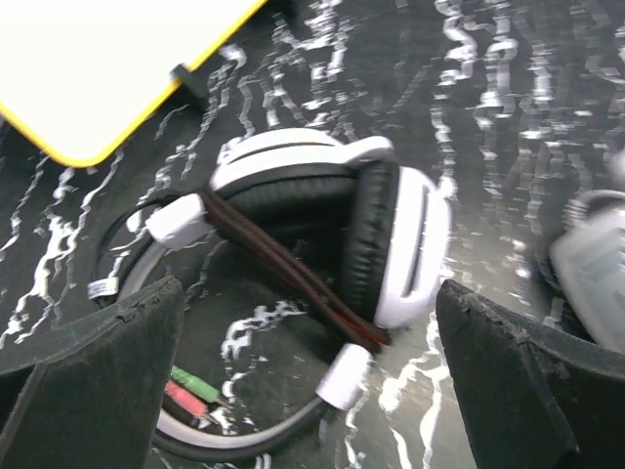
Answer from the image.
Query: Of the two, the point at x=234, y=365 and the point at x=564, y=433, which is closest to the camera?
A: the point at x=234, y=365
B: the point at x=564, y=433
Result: B
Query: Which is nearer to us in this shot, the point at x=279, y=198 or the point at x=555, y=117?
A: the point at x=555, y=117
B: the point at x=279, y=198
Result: B
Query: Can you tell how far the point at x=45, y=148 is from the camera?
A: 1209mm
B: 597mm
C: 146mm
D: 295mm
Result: D
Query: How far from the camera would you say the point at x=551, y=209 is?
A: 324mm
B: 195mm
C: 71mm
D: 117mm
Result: A
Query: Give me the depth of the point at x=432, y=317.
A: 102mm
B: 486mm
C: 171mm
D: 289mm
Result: D
